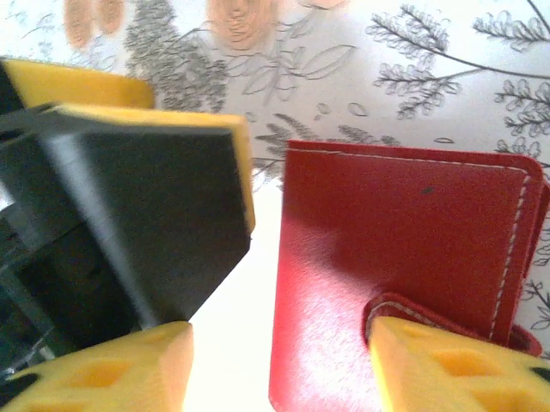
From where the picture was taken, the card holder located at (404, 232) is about 0.09 meters away.
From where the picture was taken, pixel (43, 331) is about 0.07 meters away.
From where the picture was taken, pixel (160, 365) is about 0.07 meters away.
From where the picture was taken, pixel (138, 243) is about 0.07 meters away.
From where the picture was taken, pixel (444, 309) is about 0.08 meters away.
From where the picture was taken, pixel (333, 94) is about 0.12 meters away.
